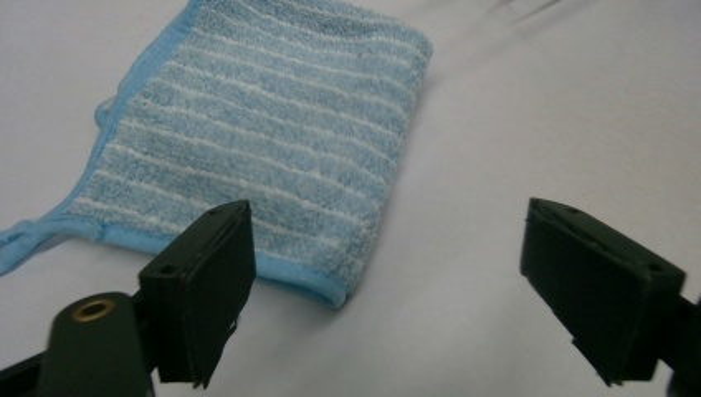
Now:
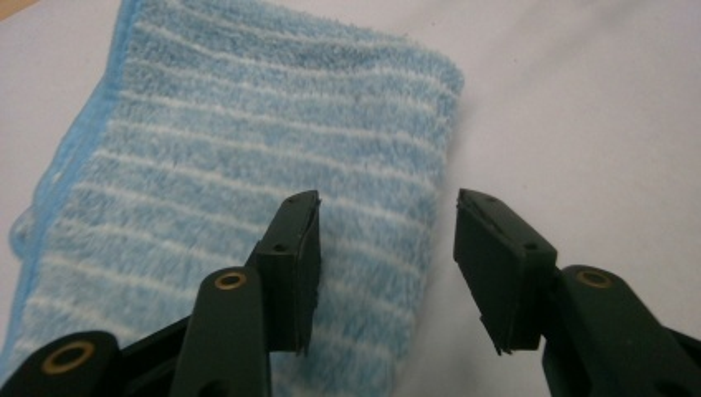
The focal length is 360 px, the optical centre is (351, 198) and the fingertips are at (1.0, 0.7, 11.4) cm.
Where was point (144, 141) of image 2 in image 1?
[205, 60]
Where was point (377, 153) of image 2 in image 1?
[369, 87]
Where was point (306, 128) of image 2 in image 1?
[323, 68]
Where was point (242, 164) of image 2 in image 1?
[276, 85]
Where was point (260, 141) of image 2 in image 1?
[291, 73]
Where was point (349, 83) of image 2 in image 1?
[355, 46]
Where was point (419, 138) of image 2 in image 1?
[397, 81]
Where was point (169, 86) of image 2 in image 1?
[227, 30]
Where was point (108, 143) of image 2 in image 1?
[177, 58]
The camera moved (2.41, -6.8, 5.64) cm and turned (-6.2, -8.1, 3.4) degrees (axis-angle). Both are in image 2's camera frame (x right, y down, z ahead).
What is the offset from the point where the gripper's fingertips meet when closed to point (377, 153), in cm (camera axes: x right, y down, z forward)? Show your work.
Same point in image 1: (369, 87)
Lens distortion: small
Without the rotation = (369, 87) rotated by (6.2, 8.1, -3.4) degrees = (414, 38)
Parallax in y = 38 - 153 = -115 px
Pixels from centre = 38 - 198 = -160 px
Depth = (focal length * move down - pixels from centre * move ahead) / parallax = (360 * (-6.8) - (-160) * 5.64) / (-115) = (-2448 - (-902.4)) / (-115) = -1545.6 / (-115) = 13.4 cm
Right of the camera = (x - centre x) * depth / focal length = (377 - 351) * 13.4 / 360 = 1.0 cm
Down from the camera = (y - centre y) * depth / focal length = (153 - 198) * 13.4 / 360 = -1.7 cm
From the fingertips = (right, down, depth) - fingertips = (1.0, -1.7, 13.4) - (1.0, 0.7, 11.4) = (0.0, -2.4, 2.0) cm
Between the fingers? no
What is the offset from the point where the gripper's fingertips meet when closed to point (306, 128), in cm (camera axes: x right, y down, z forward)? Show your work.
Same point in image 1: (323, 68)
Lens distortion: small
Without the rotation = (323, 68) rotated by (6.2, 8.1, -3.4) degrees = (365, 23)
Parallax in y = 23 - 128 = -105 px
Pixels from centre = 23 - 198 = -175 px
Depth = (focal length * move down - pixels from centre * move ahead) / parallax = (360 * (-6.8) - (-175) * 5.64) / (-105) = (-2448 - (-987)) / (-105) = -1461 / (-105) = 13.9 cm
Right of the camera = (x - centre x) * depth / focal length = (306 - 351) * 13.9 / 360 = -1.7 cm
Down from the camera = (y - centre y) * depth / focal length = (128 - 198) * 13.9 / 360 = -2.7 cm
From the fingertips = (right, down, depth) - fingertips = (-1.7, -2.7, 13.9) - (1.0, 0.7, 11.4) = (-2.7, -3.4, 2.5) cm
Between the fingers? no
